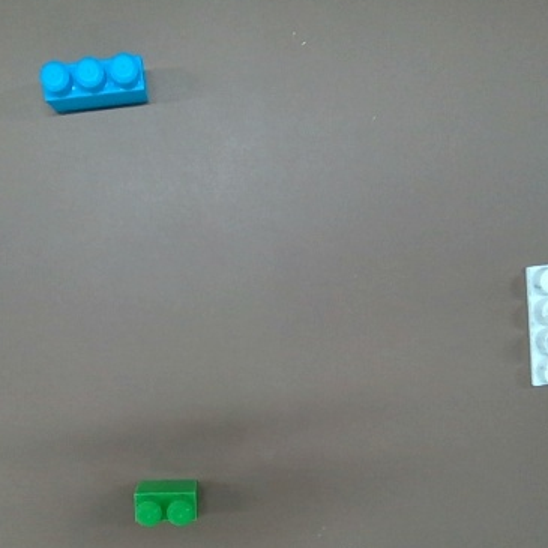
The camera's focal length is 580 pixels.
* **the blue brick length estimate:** 9 cm
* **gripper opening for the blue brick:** 5 cm
